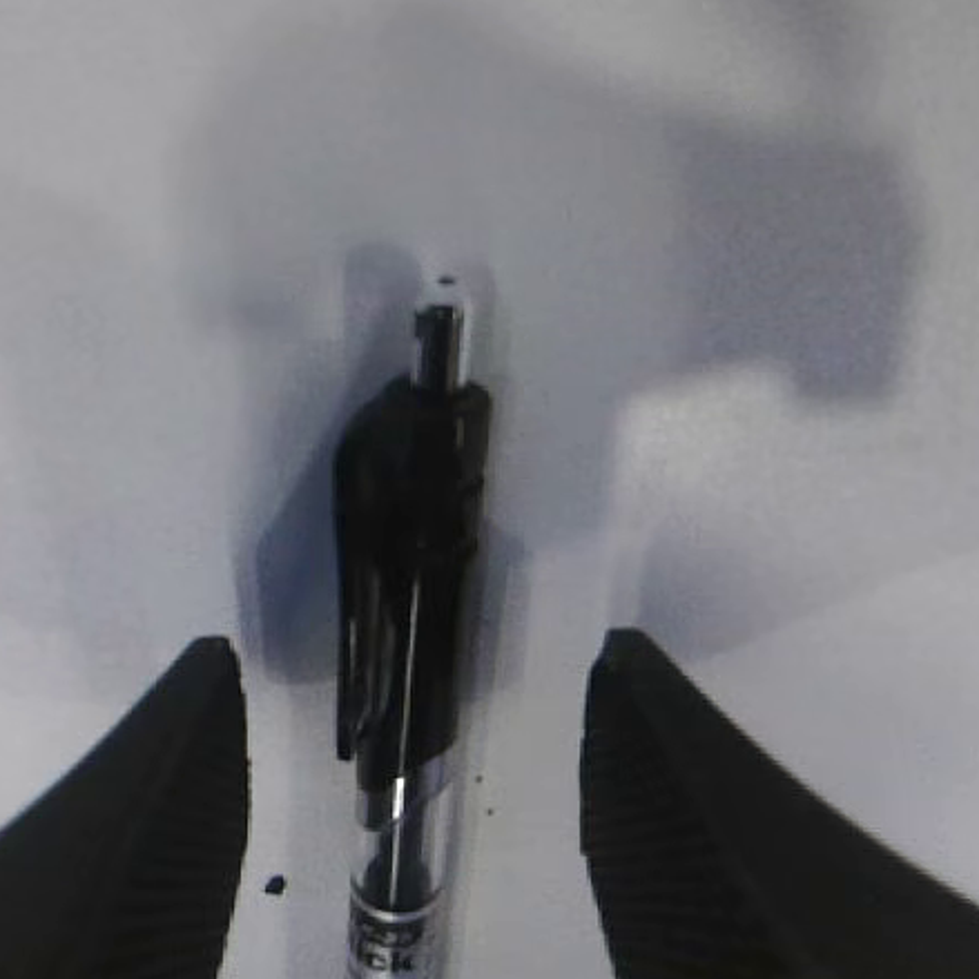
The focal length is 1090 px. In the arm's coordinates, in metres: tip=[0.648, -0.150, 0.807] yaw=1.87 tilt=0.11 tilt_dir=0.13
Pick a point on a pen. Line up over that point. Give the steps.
Pen: at (409, 462)
Spot straight below the gripper: (410, 666)
Gap right in the image ≈ 0.000 m
Gap up in the image ≈ 0.026 m
Image right, in the arm's axes = (cos(yaw), sin(yaw)) = (cos(1.87), sin(1.87)) = (-0.295, 0.956)
Image up, in the arm's axes = (-sin(yaw), cos(yaw)) = (-0.956, -0.295)
Move = gap right · image right + gap up · image up = 0.000 · (-0.295, 0.956) + 0.026 · (-0.956, -0.295) = (-0.025, -0.008) m
Target = tip + move = (0.648, -0.150) + (-0.025, -0.008) = (0.623, -0.158) m
Distance to move = √((-0.025)² + (-0.008)²) = 0.026 m
Lined up to begin with (within 0.02 m)? 0.026 ≥ 0.02, so no
